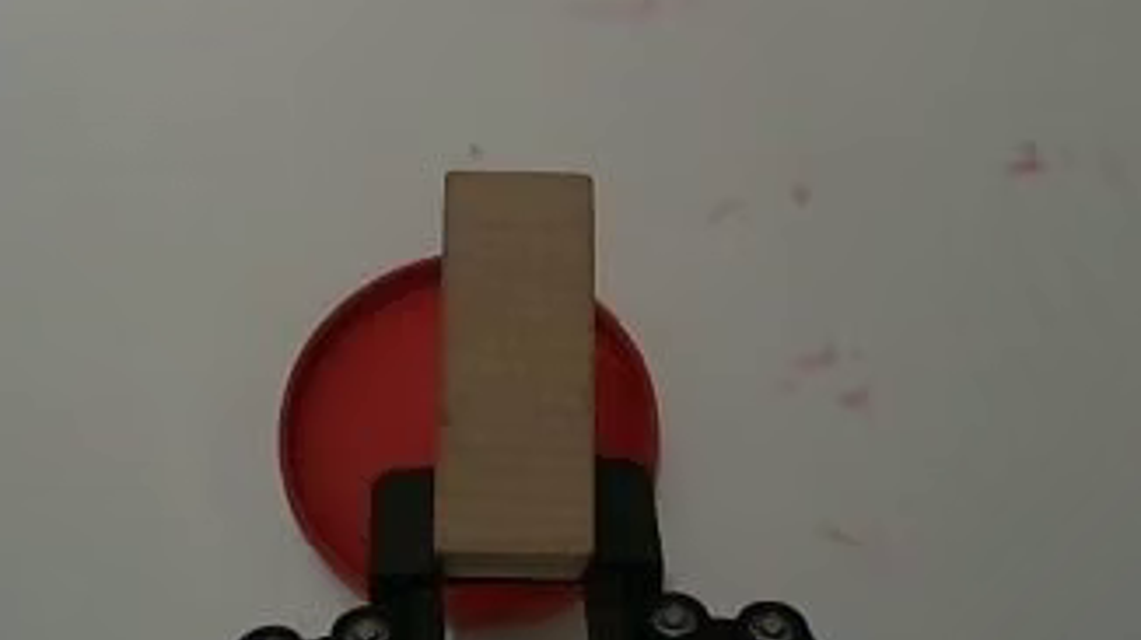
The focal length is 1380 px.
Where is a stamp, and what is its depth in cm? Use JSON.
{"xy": [512, 368], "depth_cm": 16.3}
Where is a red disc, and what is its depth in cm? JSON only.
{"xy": [330, 442], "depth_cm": 23.1}
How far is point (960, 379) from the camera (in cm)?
24.5
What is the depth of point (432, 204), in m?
0.262
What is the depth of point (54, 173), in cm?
26.7
